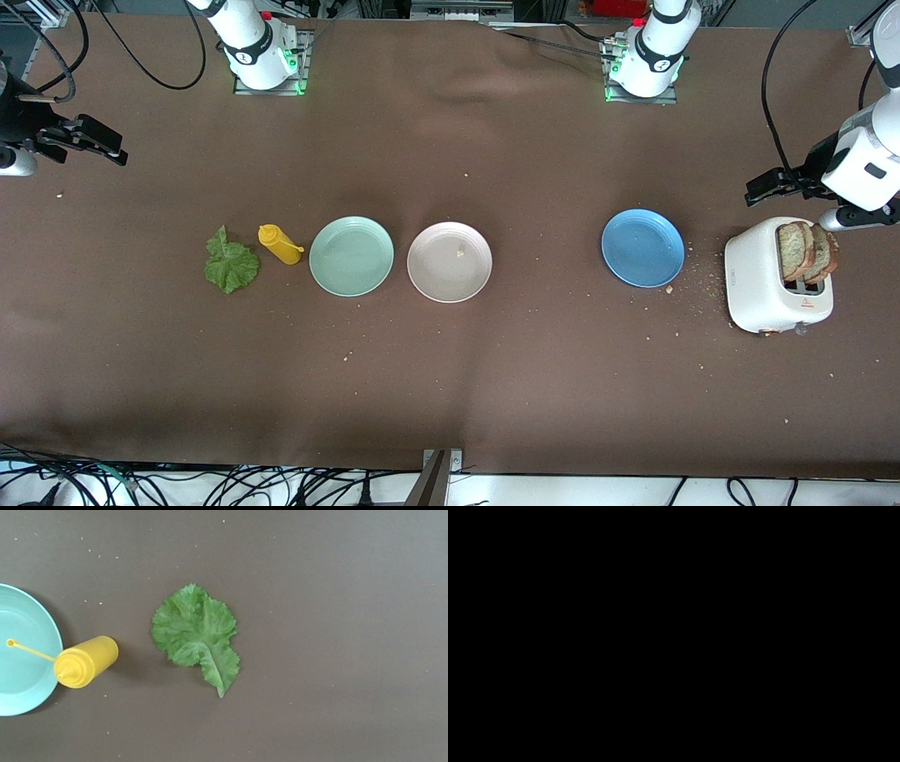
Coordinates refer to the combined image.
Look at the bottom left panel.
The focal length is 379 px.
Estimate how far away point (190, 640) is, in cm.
55.9
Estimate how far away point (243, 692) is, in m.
0.586
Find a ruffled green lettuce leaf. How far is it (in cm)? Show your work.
Location: (198, 636)
Endpoints: (161, 605), (239, 662)
Size in the image = √((239 - 161)² + (662 - 605)²) = 97 px
True size ≈ 14.5 cm
Distance = focal length × true size / size in the image = 379 × 14.5 / 97 = 56.7 cm
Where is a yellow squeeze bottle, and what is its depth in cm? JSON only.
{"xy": [83, 662], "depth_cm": 42.9}
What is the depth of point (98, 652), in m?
0.477
